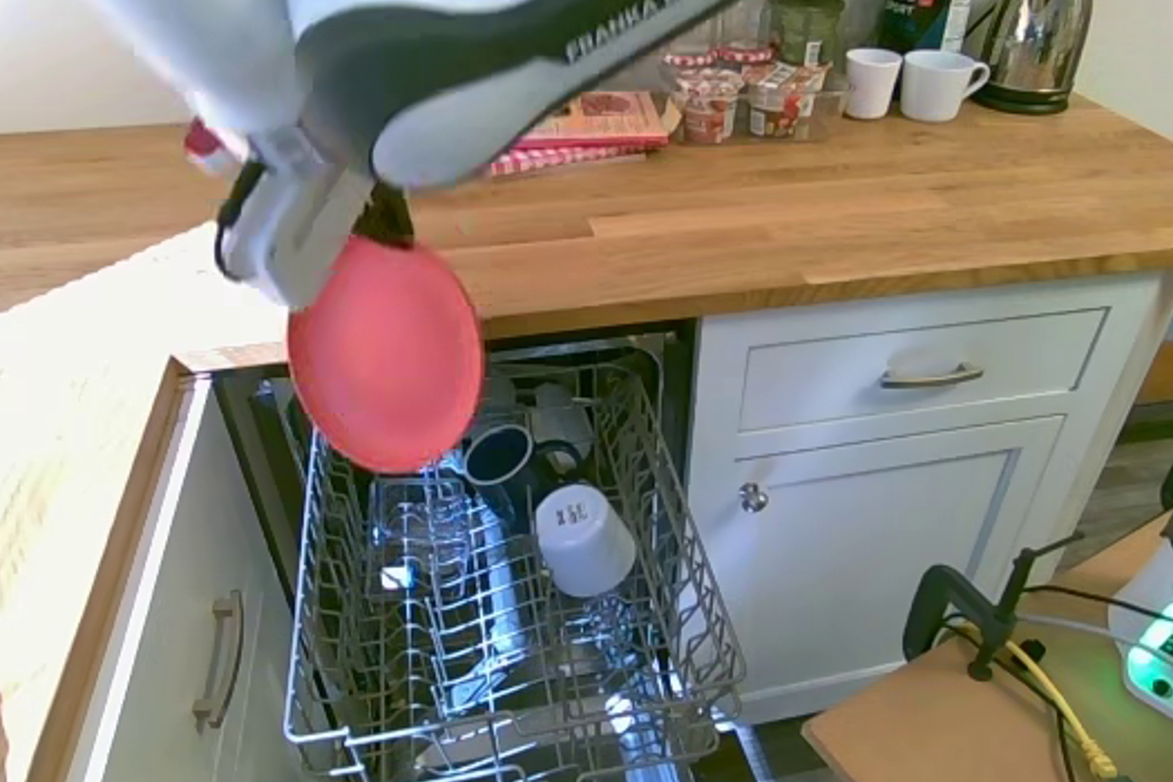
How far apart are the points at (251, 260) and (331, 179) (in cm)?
7.7
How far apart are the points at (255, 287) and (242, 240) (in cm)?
4.6
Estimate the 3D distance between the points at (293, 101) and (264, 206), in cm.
7.9
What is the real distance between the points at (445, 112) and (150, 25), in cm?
14.2
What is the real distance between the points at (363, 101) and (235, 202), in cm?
17.8
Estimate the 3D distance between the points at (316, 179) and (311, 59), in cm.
17.2
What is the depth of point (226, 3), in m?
0.40
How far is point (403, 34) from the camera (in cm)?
36.4
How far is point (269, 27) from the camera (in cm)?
42.3
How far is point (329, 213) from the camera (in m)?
0.57
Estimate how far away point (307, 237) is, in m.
0.56
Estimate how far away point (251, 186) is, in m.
0.51
